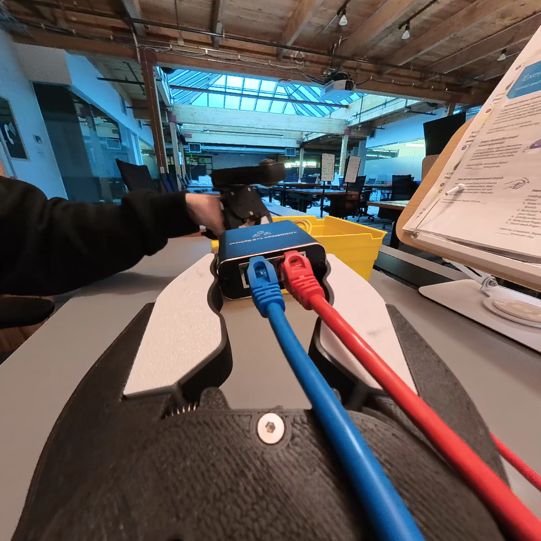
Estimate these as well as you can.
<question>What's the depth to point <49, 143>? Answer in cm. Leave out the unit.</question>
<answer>410</answer>
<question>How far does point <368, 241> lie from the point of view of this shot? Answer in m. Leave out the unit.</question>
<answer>0.39</answer>
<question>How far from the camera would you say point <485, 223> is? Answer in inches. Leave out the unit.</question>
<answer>11</answer>
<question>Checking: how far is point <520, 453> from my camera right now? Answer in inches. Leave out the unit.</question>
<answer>7</answer>
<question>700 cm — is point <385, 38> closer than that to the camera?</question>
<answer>yes</answer>
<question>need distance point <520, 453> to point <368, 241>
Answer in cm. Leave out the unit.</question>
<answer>29</answer>
